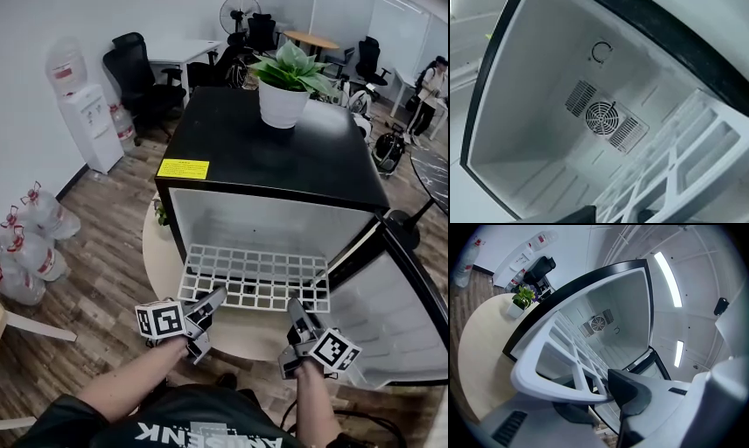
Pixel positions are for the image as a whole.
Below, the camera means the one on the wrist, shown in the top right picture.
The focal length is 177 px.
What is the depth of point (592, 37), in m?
0.36
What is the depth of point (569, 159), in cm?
46.1
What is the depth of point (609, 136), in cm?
42.5
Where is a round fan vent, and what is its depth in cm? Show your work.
Location: (600, 116)
Endpoints: (597, 102), (608, 134)
Span in the image = sqrt((608 - 597)**2 + (134 - 102)**2) = 34 px
Actual span ~ 8.1 cm
Distance from the camera = focal length * actual span / span in the image = 177 * 8.1 / 34 = 42.2 cm
